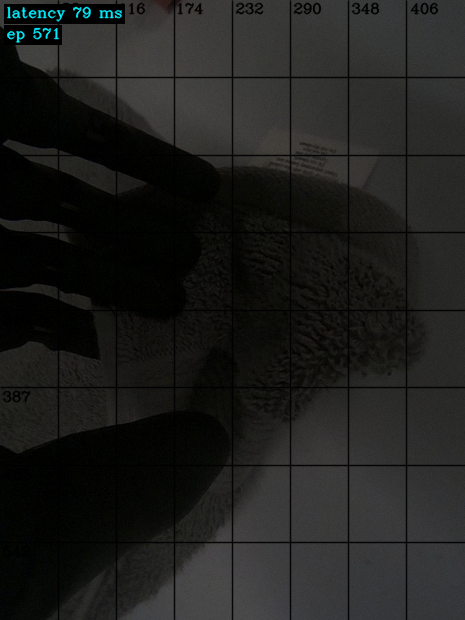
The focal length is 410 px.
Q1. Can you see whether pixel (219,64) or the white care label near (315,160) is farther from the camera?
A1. pixel (219,64)

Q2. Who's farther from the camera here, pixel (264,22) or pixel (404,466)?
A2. Farther: pixel (264,22)

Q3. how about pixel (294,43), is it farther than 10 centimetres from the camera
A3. Yep.

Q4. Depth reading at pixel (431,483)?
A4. Roughly 12.9 centimetres.

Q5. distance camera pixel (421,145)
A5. Maybe 14.9 centimetres.

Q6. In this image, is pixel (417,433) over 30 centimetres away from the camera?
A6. Nope.

